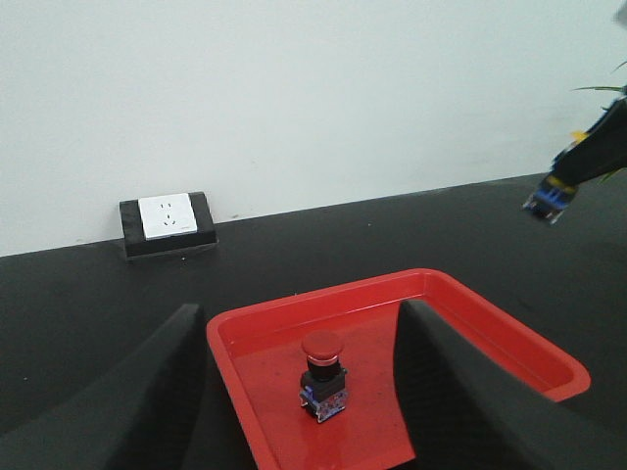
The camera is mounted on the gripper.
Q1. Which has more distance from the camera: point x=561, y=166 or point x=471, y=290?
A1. point x=471, y=290

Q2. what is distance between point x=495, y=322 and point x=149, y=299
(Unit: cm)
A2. 44.8

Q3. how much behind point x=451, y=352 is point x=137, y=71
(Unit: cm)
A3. 69.6

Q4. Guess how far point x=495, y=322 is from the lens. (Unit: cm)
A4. 56.2

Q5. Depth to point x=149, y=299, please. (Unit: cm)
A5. 67.1

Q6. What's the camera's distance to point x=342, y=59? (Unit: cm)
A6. 91.0

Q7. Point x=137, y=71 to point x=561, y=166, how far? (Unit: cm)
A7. 64.6

